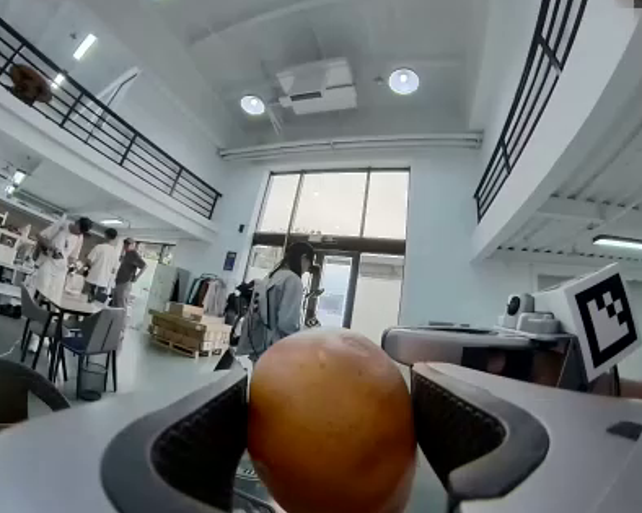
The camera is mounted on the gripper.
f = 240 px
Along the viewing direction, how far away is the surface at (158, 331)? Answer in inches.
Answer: 152 in
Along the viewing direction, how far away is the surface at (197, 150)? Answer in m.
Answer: 5.29 m
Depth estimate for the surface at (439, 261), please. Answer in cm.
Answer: 412 cm
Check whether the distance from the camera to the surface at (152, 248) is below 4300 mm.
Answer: no
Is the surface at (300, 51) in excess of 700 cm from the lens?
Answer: no
